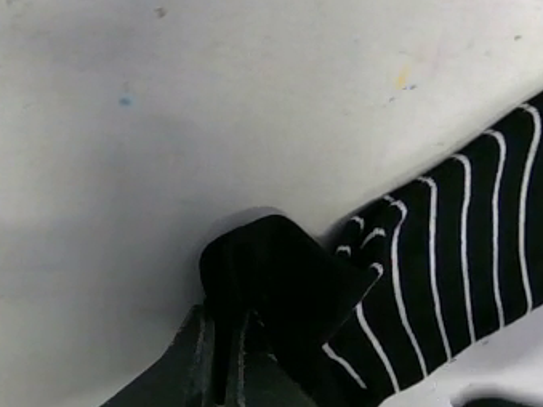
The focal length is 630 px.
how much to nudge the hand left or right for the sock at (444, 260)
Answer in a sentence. In the left-right direction, the sock at (444, 260) is displaced from the claw by 5.9 cm to the right.
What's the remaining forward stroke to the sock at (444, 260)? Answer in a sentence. Along the gripper's pointing direction, the sock at (444, 260) lies ahead of the fingertips by 3.0 cm.
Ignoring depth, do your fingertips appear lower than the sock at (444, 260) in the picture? Yes.
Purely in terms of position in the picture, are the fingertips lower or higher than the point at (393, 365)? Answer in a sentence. In the picture, the fingertips appear higher than the point at (393, 365).
